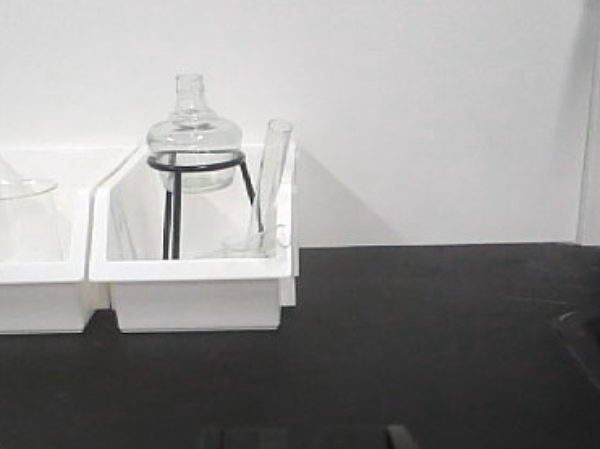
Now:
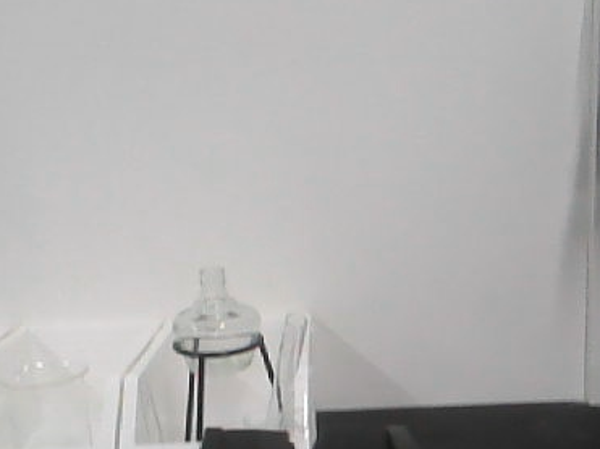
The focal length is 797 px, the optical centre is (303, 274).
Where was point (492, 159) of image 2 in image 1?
out of view
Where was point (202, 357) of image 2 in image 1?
[179, 171]
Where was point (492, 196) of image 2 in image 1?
[496, 14]
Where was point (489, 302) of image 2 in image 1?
[485, 133]
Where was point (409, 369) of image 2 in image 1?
[398, 203]
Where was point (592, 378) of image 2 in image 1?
[587, 216]
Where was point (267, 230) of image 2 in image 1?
[251, 46]
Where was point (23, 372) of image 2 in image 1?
out of view
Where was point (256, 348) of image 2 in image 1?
[236, 165]
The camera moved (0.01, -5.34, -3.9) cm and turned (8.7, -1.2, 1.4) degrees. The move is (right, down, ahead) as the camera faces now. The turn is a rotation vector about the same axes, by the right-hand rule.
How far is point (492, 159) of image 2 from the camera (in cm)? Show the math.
In image 1: out of view, so can't triangulate
Depth: about 81.2 cm
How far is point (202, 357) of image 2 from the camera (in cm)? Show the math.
In image 1: (179, 171)
Lens distortion: small
Corrected for the turn = (179, 171) rotated by (-8.7, 1.2, -1.4) degrees = (196, 296)
Parallax in y = 296 - 357 = -61 px
Pixels from centre = 296 - 274 = 22 px
Depth = (focal length * move down - pixels from centre * move ahead) / parallax = (797 * (-5.34) - 22 * (-3.9)) / (-61) = (-4255.98 - (-85.8)) / (-61) = -4170.18 / (-61) = 68.4 cm
